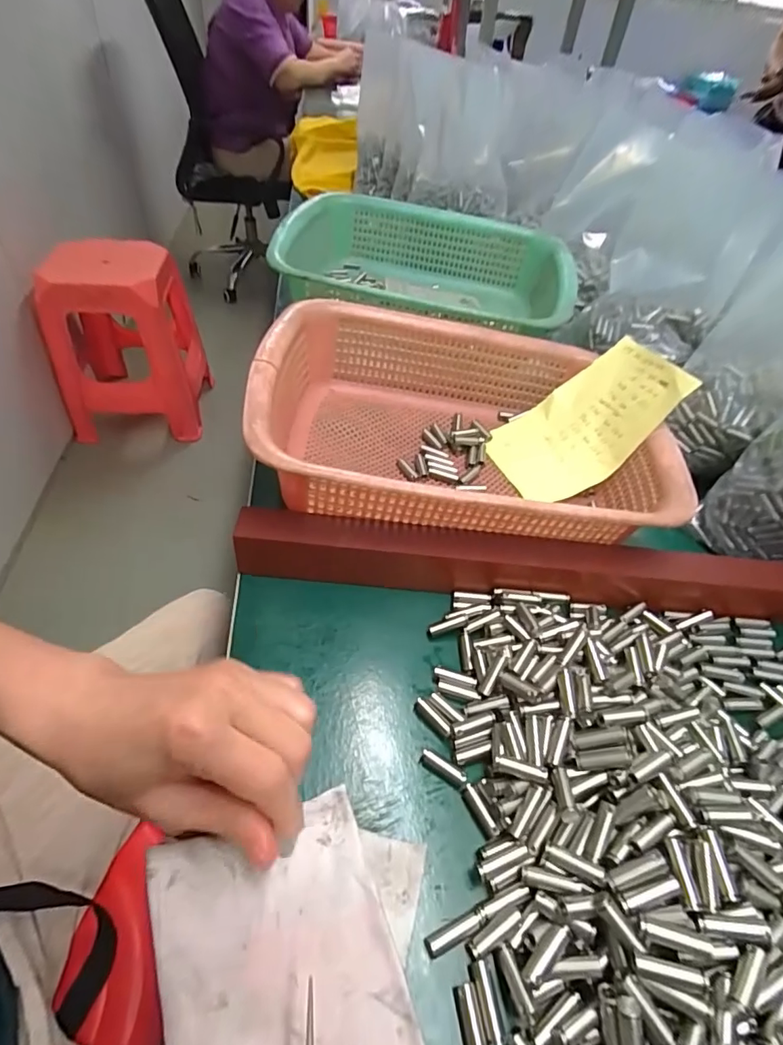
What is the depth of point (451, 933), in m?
0.207
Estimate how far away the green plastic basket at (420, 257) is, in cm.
54.7
